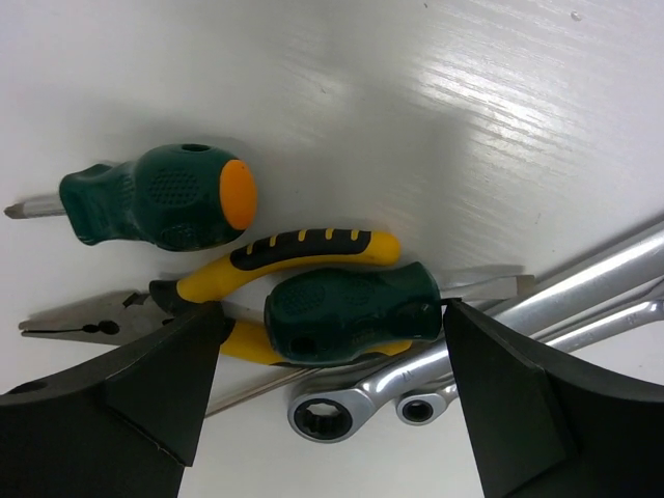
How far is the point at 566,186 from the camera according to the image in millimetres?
137

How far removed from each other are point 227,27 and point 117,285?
109mm

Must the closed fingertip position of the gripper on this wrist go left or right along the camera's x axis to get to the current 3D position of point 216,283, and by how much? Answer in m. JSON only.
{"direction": "left", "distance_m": 0.042}

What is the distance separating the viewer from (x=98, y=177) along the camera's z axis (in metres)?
0.128

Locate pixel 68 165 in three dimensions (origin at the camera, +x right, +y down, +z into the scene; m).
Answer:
(-0.097, -0.032, 0.145)

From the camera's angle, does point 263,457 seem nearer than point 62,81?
No

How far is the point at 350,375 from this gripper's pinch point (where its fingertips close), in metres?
0.041

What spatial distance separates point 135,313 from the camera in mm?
161

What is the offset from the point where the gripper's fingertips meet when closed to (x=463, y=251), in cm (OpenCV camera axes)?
(4.8, -2.2, 0.1)

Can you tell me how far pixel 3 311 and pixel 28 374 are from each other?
0.116 feet

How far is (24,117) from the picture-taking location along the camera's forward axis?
139 millimetres

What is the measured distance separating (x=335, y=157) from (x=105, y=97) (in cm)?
7.9

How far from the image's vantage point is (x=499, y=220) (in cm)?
14.3

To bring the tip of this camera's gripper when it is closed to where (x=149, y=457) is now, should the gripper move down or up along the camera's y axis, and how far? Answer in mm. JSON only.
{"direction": "down", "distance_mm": 25}

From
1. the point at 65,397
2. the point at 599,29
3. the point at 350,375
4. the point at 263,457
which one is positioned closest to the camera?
the point at 65,397

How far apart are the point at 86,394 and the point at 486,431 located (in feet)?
0.313

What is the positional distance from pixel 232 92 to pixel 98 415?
0.329 ft

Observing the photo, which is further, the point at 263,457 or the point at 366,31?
the point at 263,457

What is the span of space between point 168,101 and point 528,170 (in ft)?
0.398

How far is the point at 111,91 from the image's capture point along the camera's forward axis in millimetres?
133

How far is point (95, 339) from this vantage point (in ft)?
0.559

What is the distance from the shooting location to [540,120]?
12.8 cm

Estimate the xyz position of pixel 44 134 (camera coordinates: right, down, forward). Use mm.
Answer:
(-103, -42, 141)

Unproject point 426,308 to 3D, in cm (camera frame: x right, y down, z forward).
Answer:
(2.9, 1.8, 13.7)

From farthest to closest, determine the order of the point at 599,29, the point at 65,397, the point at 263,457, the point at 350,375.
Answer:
the point at 263,457 → the point at 350,375 → the point at 599,29 → the point at 65,397

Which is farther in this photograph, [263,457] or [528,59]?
[263,457]

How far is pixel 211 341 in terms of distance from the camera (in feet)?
0.445
